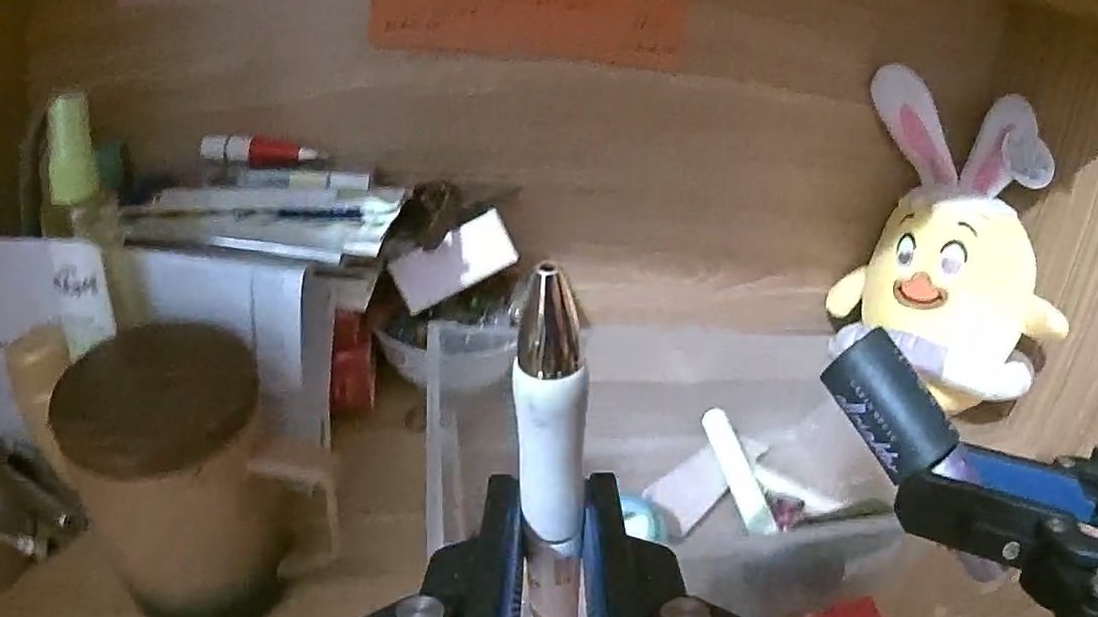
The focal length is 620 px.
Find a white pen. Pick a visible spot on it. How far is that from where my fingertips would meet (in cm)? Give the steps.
Where the fingertips would meet: pixel (554, 499), depth ≈ 13.1 cm
White pen: pixel (546, 380), depth ≈ 8.9 cm
Ahead = object depth − fingertip depth = 8.9 − 13.1 = -4.2 cm
Right of the fingertips ≈ -0.1 cm
Down from the fingertips ≈ -2.9 cm
Total distance = √(ahead² + right² + down²) = √((-4.2)² + (-0.1)² + (-2.9)²) = 5.1 cm
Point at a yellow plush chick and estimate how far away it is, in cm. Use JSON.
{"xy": [948, 275], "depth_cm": 38.6}
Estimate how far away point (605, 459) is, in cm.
36.7
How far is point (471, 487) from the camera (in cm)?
33.1
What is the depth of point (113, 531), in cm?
18.1
